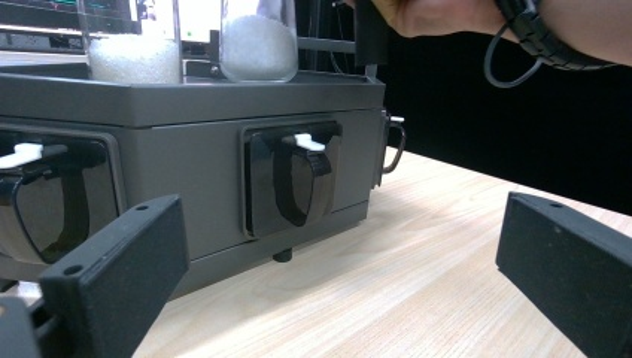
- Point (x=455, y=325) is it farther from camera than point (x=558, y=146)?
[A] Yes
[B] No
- B
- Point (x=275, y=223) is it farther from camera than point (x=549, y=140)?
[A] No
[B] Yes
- A
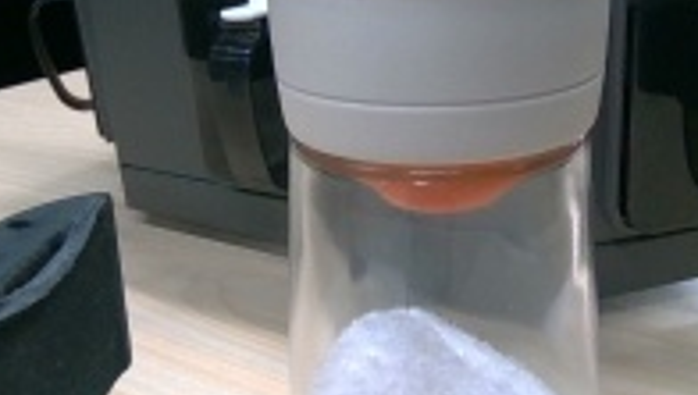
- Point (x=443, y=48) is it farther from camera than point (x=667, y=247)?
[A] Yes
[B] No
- B
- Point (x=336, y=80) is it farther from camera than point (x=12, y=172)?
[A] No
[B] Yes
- A
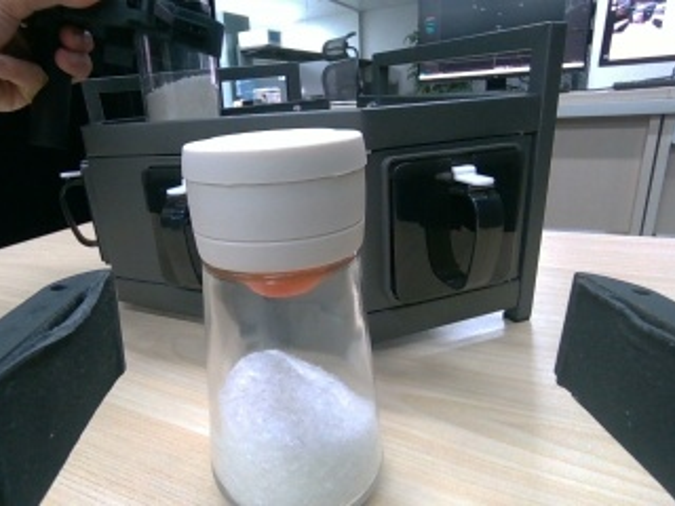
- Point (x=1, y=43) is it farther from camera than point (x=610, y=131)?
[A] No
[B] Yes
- A
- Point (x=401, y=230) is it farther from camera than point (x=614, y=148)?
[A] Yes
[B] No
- B
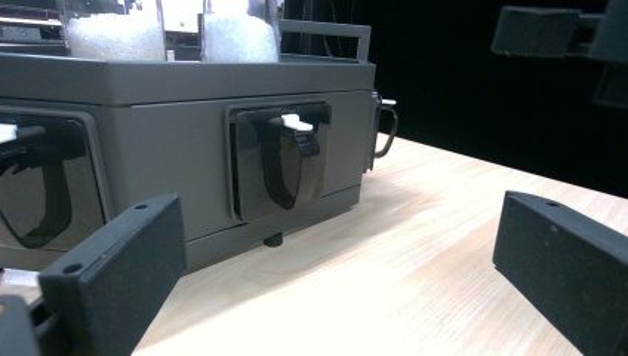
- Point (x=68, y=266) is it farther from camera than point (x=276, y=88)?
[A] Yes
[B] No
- B
